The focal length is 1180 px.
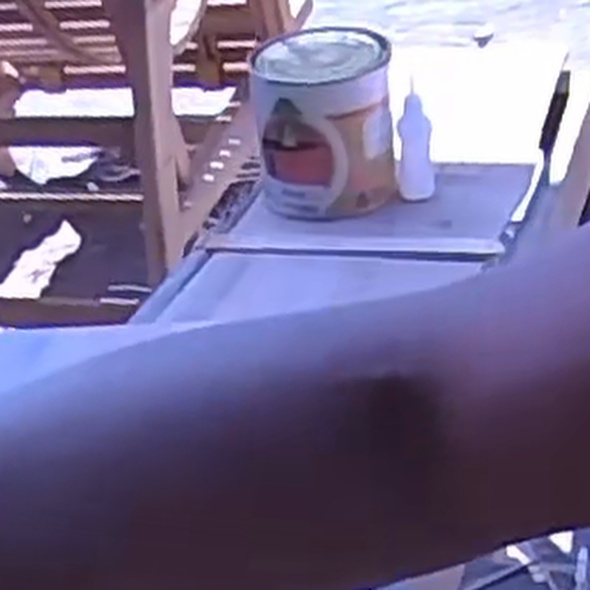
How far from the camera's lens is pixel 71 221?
1804 millimetres

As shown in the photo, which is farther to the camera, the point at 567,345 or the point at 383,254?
the point at 383,254

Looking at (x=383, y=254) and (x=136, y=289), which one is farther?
(x=136, y=289)

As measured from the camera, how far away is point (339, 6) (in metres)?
2.620

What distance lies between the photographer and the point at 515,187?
0.861 metres

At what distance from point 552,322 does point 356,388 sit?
0.172ft

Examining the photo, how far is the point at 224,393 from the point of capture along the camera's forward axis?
0.307m

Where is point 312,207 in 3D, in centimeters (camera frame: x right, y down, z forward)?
(1.3, -6.1, 83.9)

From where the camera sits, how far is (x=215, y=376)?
31.0cm

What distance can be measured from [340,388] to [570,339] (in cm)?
5.9

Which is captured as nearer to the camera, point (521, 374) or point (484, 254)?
point (521, 374)

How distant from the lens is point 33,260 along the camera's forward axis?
174.8 centimetres

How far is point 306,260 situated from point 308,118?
0.314ft

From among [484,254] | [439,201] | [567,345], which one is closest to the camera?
[567,345]

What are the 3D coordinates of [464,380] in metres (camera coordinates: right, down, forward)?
(0.043, 0.022, 0.300)

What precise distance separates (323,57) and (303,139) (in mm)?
64

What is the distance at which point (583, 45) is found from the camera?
2.203m

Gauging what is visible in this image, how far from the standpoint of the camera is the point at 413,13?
2389 millimetres

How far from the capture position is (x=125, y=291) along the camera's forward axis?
1.647 meters

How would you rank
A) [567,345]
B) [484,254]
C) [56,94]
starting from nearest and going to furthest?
1. [567,345]
2. [484,254]
3. [56,94]

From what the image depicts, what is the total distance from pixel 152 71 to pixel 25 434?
41.47 inches

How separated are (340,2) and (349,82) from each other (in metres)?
1.877

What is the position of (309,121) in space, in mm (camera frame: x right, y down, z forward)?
(10, -117, 811)
